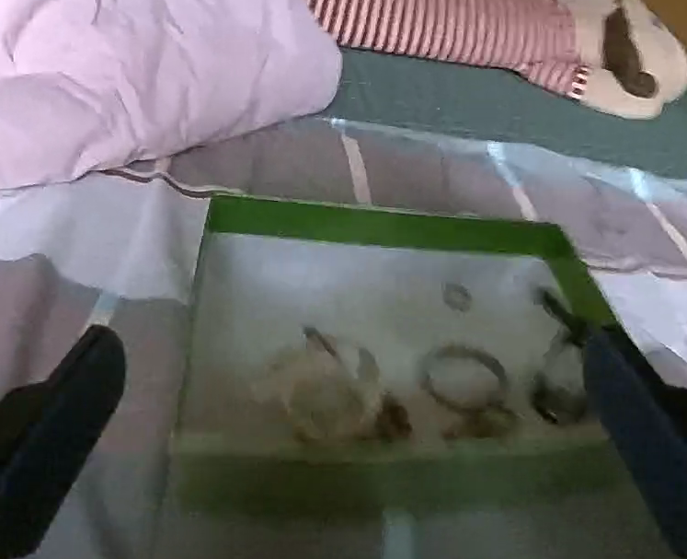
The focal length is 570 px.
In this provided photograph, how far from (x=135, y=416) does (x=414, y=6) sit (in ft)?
2.610

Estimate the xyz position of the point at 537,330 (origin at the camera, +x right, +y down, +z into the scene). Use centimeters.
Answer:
(15.4, 4.5, 43.6)

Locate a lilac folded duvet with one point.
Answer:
(74, 52)

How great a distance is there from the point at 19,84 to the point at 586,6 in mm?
948

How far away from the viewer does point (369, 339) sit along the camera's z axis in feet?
1.333

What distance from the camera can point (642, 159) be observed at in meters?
0.745

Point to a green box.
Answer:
[388, 225]

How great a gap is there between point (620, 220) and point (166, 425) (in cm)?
52.3

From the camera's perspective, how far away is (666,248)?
0.565 meters

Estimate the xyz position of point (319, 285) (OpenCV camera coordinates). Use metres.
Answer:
(-0.018, 0.005, 0.434)

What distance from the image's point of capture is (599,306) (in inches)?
14.70

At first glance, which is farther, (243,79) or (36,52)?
(243,79)

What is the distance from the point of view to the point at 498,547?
11.58 inches

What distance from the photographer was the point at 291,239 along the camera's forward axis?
417 millimetres

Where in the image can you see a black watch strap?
(563, 320)

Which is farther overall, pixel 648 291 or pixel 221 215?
pixel 648 291

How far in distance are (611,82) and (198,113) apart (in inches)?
28.29

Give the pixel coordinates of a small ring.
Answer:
(455, 295)

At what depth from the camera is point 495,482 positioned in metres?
0.288

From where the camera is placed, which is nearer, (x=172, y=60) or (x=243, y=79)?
(x=172, y=60)

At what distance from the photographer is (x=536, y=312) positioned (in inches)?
17.53

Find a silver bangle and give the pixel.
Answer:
[463,374]
